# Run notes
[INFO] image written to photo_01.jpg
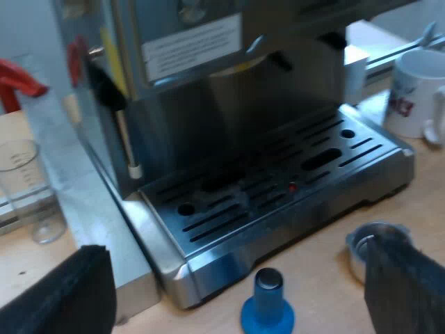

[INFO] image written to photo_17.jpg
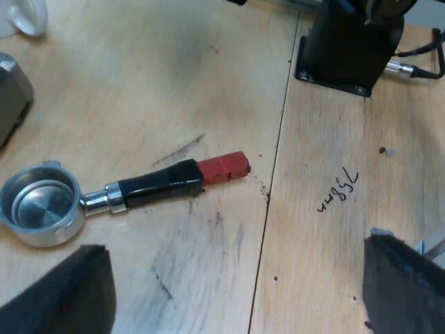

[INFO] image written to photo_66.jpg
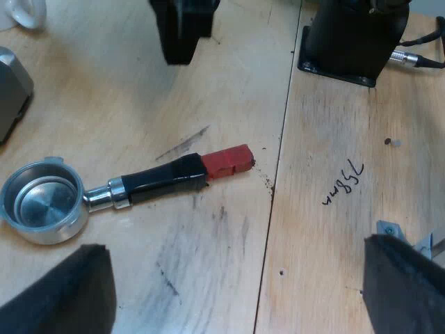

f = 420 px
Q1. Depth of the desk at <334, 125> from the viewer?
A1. 45.6 cm

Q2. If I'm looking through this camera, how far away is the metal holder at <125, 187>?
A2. 34.9 cm

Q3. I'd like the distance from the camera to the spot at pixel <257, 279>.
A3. 34.8 cm

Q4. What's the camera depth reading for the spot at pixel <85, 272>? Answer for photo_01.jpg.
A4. 9.9 cm

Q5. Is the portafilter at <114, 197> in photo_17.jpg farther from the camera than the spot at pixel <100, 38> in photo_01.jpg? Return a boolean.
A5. True

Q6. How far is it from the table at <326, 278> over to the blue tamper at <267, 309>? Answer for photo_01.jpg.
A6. 9.6 cm

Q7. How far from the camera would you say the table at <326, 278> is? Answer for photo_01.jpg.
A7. 43.4 cm

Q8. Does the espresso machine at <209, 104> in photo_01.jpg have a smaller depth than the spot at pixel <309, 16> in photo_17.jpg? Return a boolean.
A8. True

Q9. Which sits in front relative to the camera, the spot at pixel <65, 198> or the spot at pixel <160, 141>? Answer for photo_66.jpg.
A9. The spot at pixel <65, 198>

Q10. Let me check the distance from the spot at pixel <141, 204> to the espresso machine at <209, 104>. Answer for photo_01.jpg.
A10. 12.9 cm

